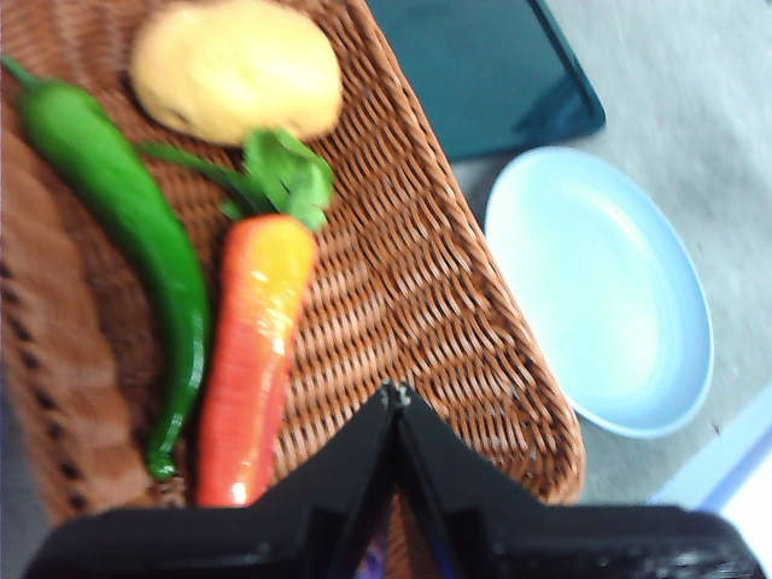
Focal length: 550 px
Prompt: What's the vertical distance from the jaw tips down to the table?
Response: approximately 13.2 cm

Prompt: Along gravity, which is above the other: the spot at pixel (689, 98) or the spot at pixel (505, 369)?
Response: the spot at pixel (505, 369)

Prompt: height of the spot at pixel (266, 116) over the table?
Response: approximately 5.3 cm

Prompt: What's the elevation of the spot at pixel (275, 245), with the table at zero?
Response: approximately 5.1 cm

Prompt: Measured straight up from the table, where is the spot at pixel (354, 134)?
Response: approximately 3.1 cm

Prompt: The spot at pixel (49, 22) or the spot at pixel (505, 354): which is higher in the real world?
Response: the spot at pixel (505, 354)

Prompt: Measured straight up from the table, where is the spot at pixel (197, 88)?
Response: approximately 5.5 cm

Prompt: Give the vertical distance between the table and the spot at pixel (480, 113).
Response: approximately 0.0 cm

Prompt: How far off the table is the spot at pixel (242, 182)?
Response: approximately 4.0 cm

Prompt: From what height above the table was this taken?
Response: approximately 24.9 cm

